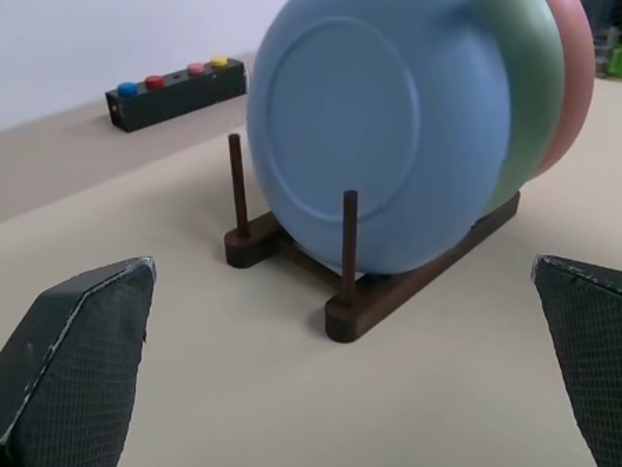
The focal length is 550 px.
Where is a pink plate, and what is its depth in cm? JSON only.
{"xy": [568, 14], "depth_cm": 29.5}
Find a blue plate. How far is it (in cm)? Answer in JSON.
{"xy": [378, 100], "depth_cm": 27.0}
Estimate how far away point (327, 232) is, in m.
0.31
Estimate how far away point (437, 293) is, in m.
0.34
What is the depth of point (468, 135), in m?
0.26
